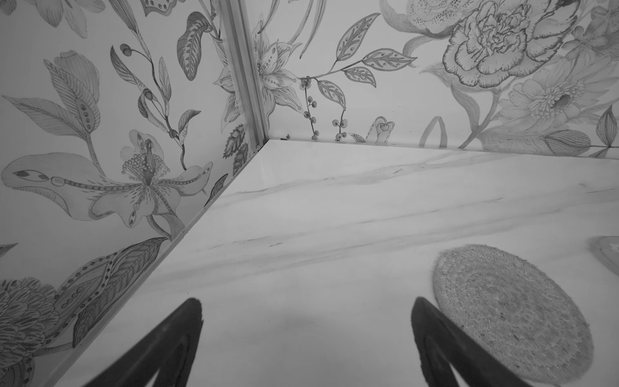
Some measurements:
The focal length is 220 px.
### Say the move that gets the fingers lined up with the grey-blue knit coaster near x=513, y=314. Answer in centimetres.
Go 17.4 cm to the right and 8.2 cm down.

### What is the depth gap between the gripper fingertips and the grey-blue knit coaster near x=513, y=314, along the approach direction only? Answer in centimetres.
Around 5.4 cm to go.

